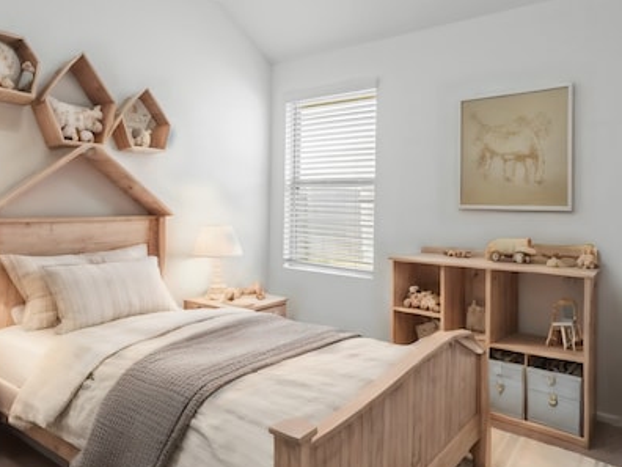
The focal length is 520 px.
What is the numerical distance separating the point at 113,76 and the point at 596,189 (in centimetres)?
304

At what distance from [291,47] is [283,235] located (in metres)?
1.57

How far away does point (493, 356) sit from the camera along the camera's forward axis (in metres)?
3.21

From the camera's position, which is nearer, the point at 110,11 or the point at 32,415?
the point at 32,415

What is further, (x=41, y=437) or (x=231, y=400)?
(x=41, y=437)

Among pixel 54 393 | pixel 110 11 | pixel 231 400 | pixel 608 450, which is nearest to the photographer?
pixel 231 400

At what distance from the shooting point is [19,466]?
7.84 feet

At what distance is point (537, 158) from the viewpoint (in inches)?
129

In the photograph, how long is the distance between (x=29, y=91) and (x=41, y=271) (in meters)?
0.99

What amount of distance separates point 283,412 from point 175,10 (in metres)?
3.11

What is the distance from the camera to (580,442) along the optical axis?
2.83 meters

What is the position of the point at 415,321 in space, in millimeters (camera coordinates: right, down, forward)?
(724, 613, 3726)

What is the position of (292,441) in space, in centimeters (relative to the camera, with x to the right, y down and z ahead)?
(-5, 52, 133)

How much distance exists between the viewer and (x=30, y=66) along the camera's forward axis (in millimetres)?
2749

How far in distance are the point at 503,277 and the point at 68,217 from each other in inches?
105

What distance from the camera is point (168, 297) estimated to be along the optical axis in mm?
3126

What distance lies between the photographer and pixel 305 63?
4.36 metres

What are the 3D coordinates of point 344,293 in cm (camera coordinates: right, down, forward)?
(26, 47, 418)

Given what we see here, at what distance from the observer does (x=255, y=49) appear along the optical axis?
443cm

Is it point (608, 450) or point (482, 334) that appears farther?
point (482, 334)

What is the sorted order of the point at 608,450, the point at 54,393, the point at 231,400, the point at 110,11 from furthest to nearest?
the point at 110,11 → the point at 608,450 → the point at 54,393 → the point at 231,400

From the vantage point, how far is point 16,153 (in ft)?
9.48

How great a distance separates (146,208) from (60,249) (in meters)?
0.71
